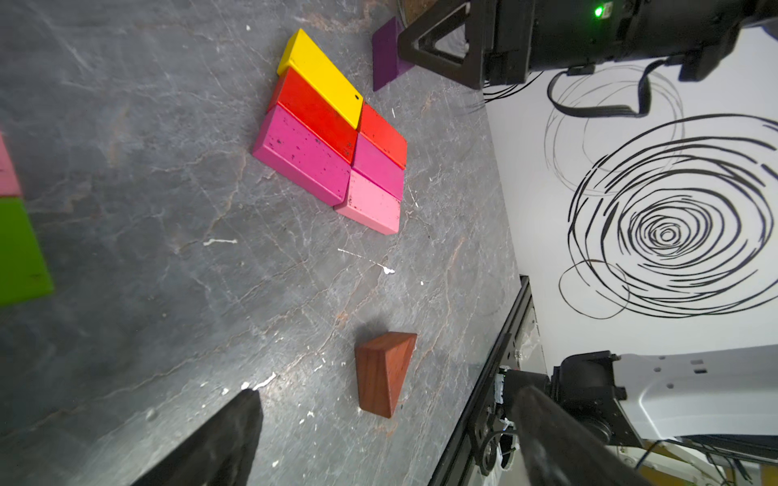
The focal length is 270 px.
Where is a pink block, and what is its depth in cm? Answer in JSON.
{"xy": [287, 147], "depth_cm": 15.8}
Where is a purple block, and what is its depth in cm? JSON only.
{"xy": [390, 66], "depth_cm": 24.7}
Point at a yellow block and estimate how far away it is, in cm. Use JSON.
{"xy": [304, 56], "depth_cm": 17.6}
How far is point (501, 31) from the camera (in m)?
0.179
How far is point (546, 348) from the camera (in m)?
0.654
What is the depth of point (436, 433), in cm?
26.9
